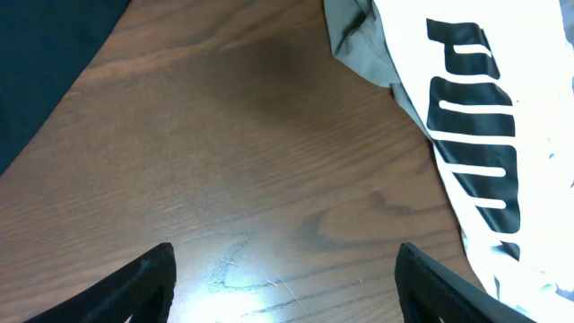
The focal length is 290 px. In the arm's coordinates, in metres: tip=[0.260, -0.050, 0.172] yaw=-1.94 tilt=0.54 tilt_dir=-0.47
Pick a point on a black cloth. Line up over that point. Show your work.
Black cloth: at (55, 30)
Spot straight below the gripper: (272, 216)
Error right in the picture ≈ -0.212 m
Error up in the picture ≈ 0.175 m
Picture right, in the arm's axes = (cos(yaw), sin(yaw)) = (cos(-1.94), sin(-1.94)) = (-0.361, -0.933)
Picture up, in the arm's axes = (-sin(yaw), cos(yaw)) = (0.933, -0.361)
Move = error right × picture right + error up × picture up = -0.212 × (-0.361, -0.933) + 0.175 × (0.933, -0.361) = (0.240, 0.135) m
Target = tip + move = (0.260, -0.050) + (0.240, 0.135) = (0.500, 0.085) m
Length of the move = √(0.240² + 0.135²) = 0.275 m
Lined up before moving (within 0.02 m)? 0.275 ≥ 0.02, so no
